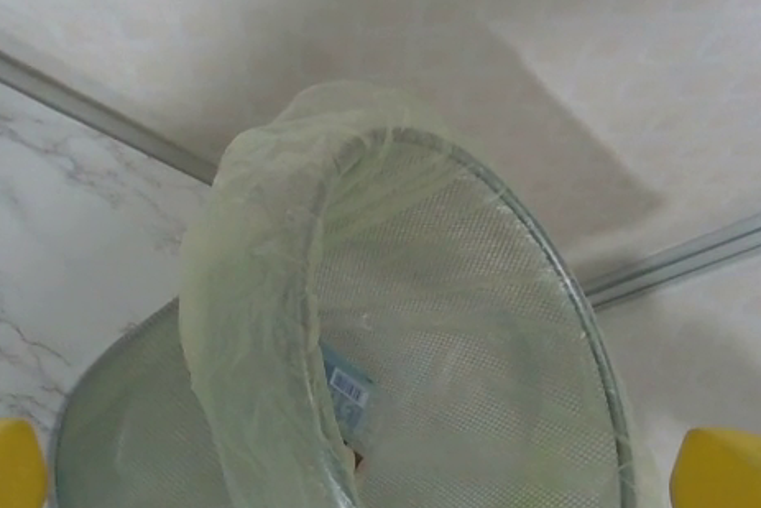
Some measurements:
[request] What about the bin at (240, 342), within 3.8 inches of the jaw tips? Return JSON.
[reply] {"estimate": false}
